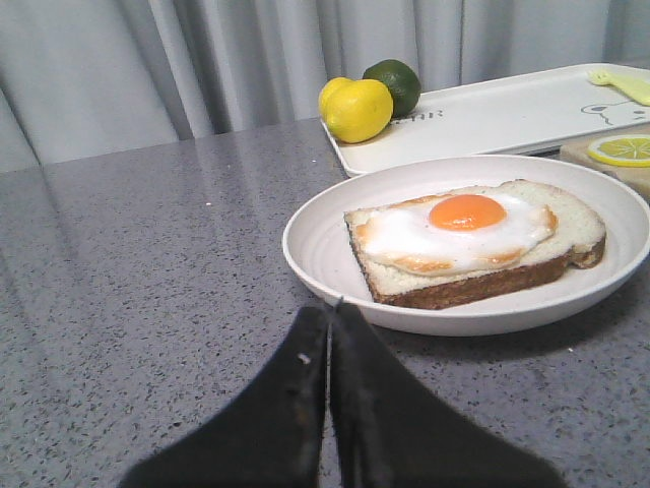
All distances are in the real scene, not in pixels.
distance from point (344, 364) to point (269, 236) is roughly 28 cm
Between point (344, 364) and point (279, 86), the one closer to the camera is point (344, 364).
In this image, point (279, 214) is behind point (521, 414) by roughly 21 cm.
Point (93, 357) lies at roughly 27 cm from the camera.
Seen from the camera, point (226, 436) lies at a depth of 7 cm.
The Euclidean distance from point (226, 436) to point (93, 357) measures 23 cm.
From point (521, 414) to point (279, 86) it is 60 cm.
